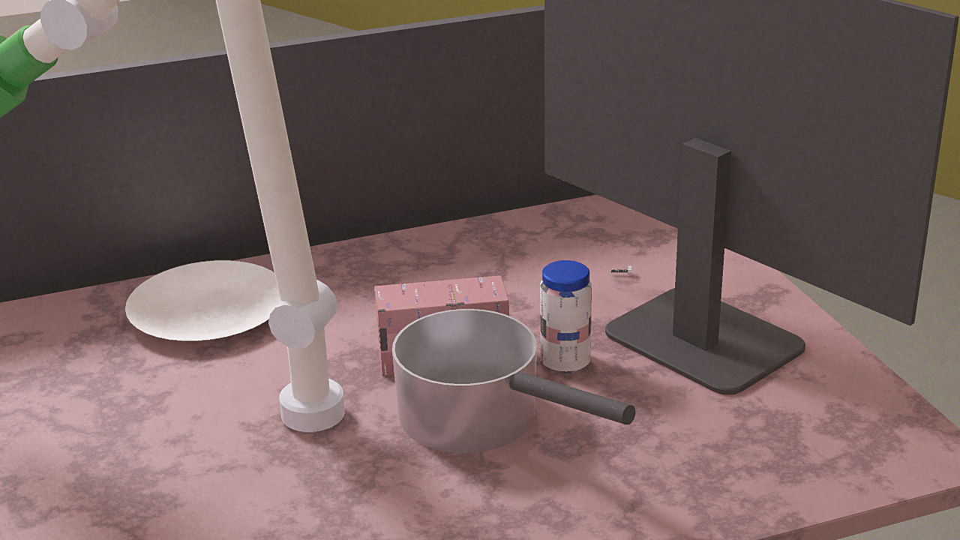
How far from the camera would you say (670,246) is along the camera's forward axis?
2062 millimetres

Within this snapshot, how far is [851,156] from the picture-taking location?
5.082 feet

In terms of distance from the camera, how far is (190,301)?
1.944 metres

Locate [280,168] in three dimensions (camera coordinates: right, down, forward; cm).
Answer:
(-21.6, -11.0, 153.0)

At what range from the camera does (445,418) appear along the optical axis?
160.8 centimetres

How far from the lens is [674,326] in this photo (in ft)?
5.964

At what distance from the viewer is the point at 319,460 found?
1624 mm

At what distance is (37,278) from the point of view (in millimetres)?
1999

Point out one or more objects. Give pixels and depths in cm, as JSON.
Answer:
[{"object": "monitor", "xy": [754, 154], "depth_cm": 165.2}, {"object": "pot", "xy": [477, 359], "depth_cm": 175.8}]

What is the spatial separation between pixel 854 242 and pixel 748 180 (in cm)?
15.5

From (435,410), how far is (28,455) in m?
0.481

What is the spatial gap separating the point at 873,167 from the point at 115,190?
104.1 centimetres

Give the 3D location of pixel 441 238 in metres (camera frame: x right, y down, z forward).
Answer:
(-0.058, -0.046, 2.100)

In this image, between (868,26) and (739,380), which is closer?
(868,26)

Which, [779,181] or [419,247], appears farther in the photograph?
[419,247]

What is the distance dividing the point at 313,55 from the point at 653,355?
64.6cm

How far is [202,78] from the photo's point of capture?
1948 millimetres

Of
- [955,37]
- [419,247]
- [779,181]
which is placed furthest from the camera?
[419,247]
